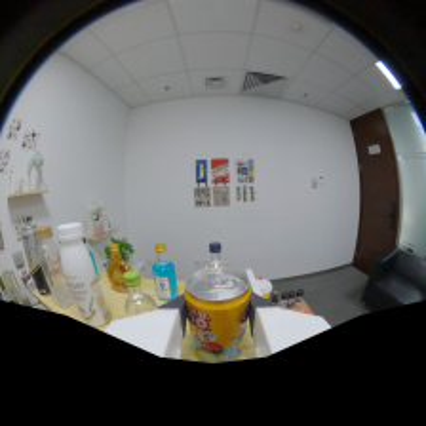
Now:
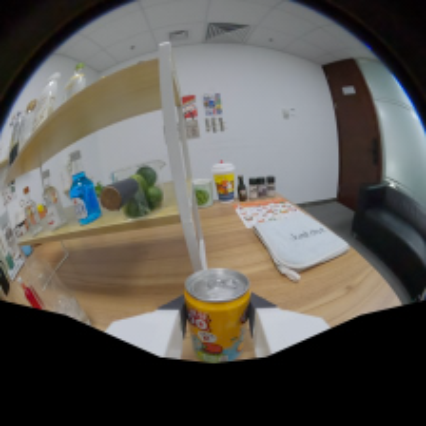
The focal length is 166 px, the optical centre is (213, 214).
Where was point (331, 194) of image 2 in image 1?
[348, 260]
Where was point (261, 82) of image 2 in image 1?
[294, 148]
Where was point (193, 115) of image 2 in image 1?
[225, 180]
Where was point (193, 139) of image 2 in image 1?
[223, 207]
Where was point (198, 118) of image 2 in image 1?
[230, 185]
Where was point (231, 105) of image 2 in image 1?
[263, 173]
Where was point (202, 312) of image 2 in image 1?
moved
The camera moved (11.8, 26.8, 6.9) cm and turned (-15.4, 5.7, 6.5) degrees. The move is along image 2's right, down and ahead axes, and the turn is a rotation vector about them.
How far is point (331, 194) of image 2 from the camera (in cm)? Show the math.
In image 1: (348, 260)
Lens distortion: too large to triangulate
Depth ≈ 226.5 cm
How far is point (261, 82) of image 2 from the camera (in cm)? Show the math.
In image 1: (294, 148)
Lens distortion: too large to triangulate
Depth ≈ 154.3 cm
